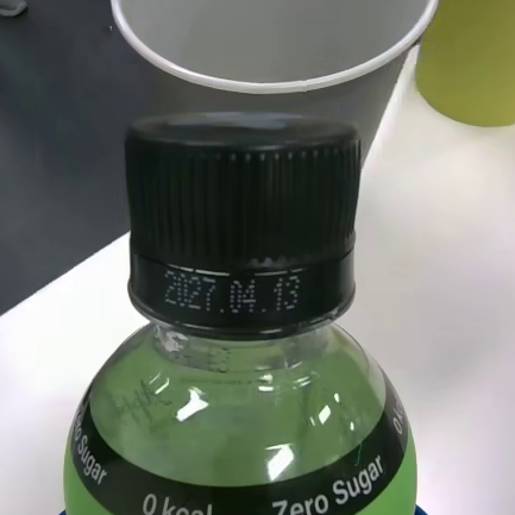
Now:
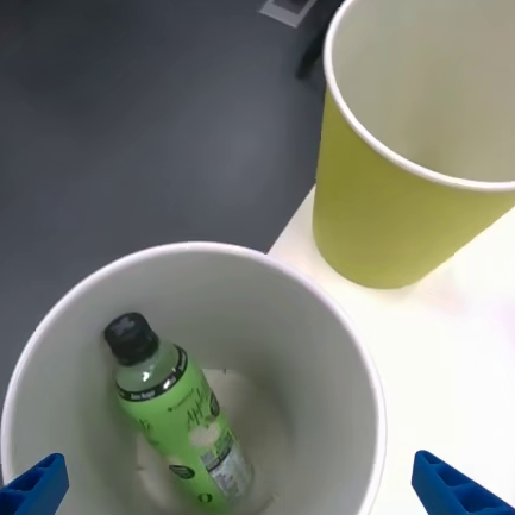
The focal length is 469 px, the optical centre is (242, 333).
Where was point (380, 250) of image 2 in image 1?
[473, 36]
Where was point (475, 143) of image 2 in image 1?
out of view
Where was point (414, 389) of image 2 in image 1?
[474, 207]
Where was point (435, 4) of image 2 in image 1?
out of view
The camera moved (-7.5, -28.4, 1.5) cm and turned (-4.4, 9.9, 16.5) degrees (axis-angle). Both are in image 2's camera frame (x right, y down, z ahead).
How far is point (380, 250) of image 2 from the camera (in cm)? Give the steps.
Same point in image 1: (473, 36)
Lens distortion: small
Corrected for the turn = (473, 36) rotated by (4.4, -9.9, -16.5) degrees = (294, -43)
Parallax in y = -43 - 250 = -293 px
Pixels from centre = -43 - 333 = -376 px
Depth = (focal length * move down - pixels from centre * move ahead) / parallax = (469 * (-28.4) - (-376) * 1.5) / (-293) = (-13319.6 - (-564)) / (-293) = -12755.6 / (-293) = 43.5 cm
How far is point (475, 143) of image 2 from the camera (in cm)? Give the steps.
Same point in image 1: out of view, so can't triangulate
Estimated depth ≈ 45.0 cm
